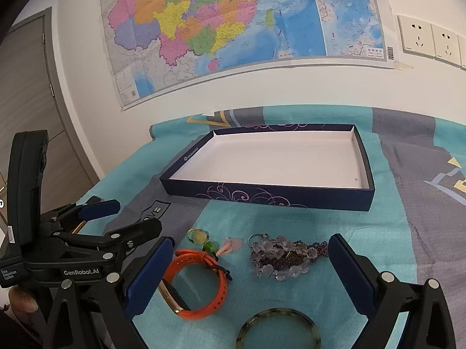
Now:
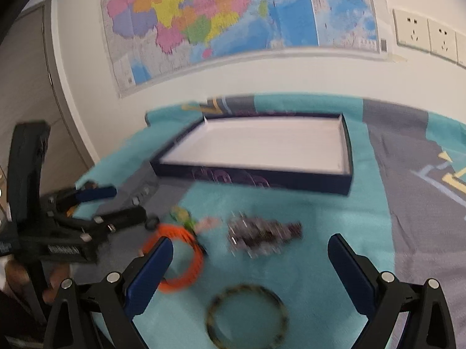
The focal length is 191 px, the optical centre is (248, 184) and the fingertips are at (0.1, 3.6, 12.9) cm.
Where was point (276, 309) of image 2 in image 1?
[307, 330]
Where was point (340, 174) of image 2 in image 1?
[358, 188]
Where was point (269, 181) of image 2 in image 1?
[288, 198]
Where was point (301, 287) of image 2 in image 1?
[331, 307]
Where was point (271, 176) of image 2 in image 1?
[289, 193]
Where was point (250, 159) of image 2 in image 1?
[264, 175]
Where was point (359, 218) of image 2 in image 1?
[380, 232]
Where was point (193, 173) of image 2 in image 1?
[207, 191]
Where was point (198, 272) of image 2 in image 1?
[224, 298]
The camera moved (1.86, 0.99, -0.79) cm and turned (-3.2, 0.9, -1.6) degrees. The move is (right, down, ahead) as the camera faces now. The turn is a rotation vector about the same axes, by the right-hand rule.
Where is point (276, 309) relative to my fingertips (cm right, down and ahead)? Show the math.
In image 1: (307, 330)
Lens distortion: too large to triangulate
Depth ~ 12.2 cm
Right of the camera ~ 2.1 cm
Down from the camera ~ 9.5 cm
From the fingertips = (right, down, depth) - fingertips = (2.1, 9.5, 12.2) - (0.1, 3.6, 12.9) = (2.0, 5.9, -0.7) cm
If I closed now, would that point be between the fingertips? no
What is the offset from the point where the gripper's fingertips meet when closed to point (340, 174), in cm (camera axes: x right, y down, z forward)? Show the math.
In image 1: (358, 188)
Lens distortion: too large to triangulate
Depth ~ 17.4 cm
Right of the camera ~ 9.1 cm
Down from the camera ~ -1.0 cm
From the fingertips = (right, down, depth) - fingertips = (9.1, -1.0, 17.4) - (0.1, 3.6, 12.9) = (9.0, -4.6, 4.5) cm
If I closed now, would that point be between the fingertips? no
